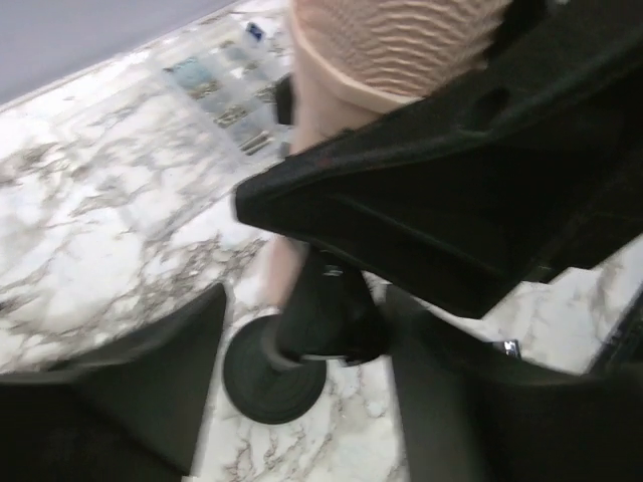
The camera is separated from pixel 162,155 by 0.482 meters.
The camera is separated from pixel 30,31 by 0.437 meters.
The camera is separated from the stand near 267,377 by 0.393 meters.
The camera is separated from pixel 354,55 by 0.079 meters.
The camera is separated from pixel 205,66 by 0.537 meters.
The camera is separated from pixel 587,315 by 0.505 meters.
